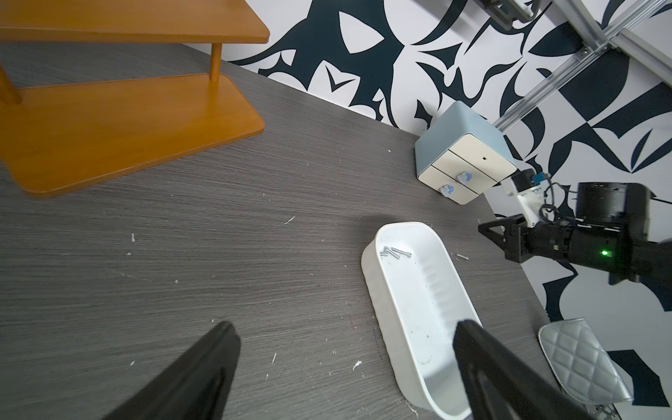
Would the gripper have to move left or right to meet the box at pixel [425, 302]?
For the box at pixel [425, 302], it's right.
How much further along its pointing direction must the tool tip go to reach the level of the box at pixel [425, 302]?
Around 9.4in forward.
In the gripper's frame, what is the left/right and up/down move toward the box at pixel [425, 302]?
It's 6.0in right and 10.0in down.
